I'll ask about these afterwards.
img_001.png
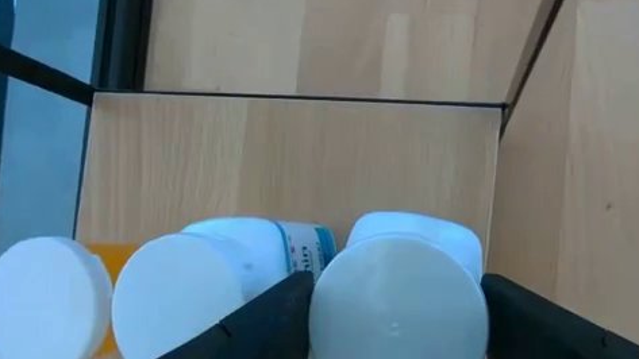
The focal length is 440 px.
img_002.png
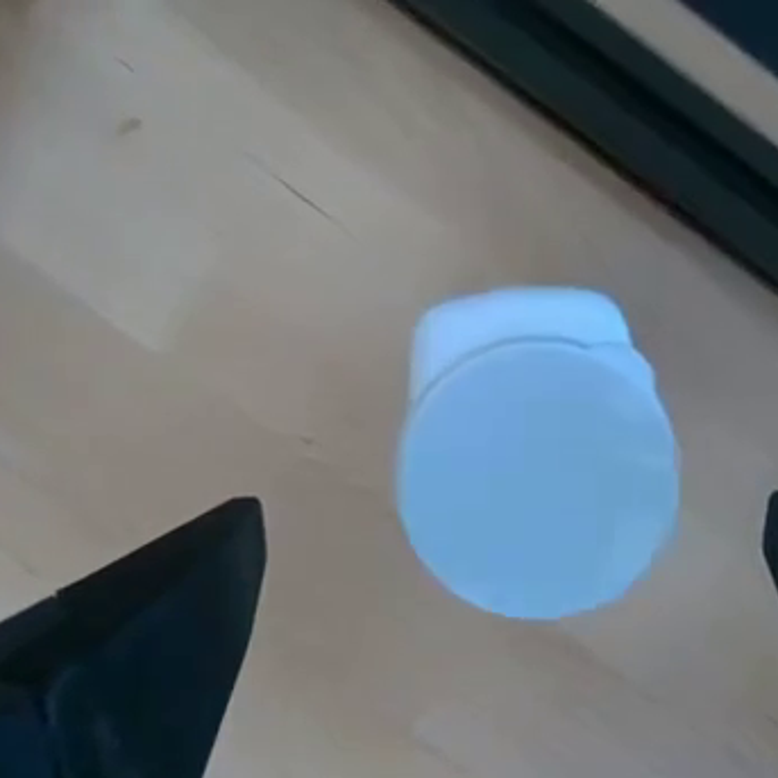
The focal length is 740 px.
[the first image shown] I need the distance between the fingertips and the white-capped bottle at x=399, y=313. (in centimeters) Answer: 1.5 centimeters
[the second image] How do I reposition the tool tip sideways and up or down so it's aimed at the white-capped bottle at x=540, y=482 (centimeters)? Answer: right: 0.1 centimeters; up: 1.3 centimeters
